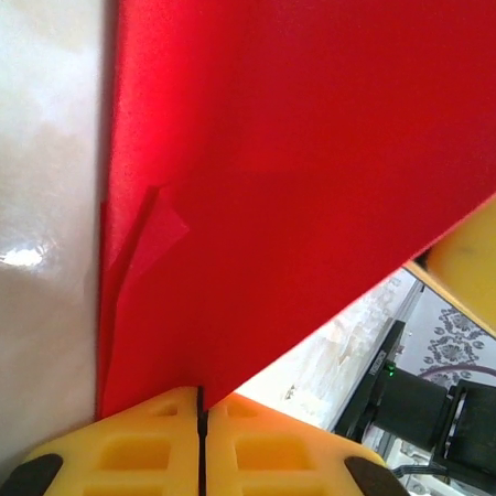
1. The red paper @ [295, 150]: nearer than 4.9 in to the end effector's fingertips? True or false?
true
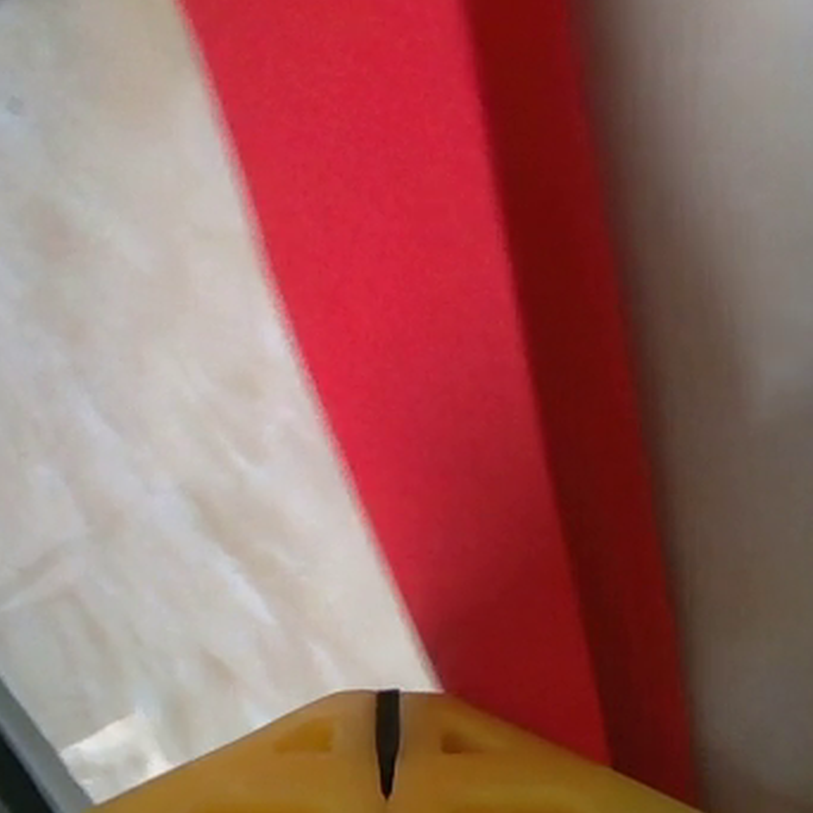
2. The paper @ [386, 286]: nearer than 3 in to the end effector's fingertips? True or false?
true
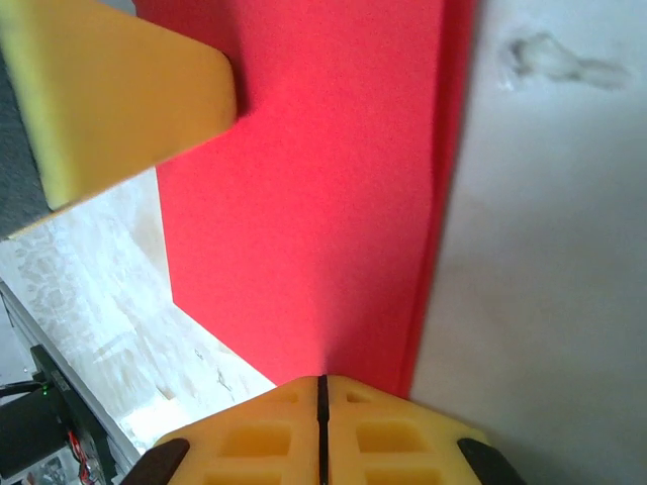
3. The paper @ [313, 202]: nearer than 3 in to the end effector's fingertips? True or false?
true
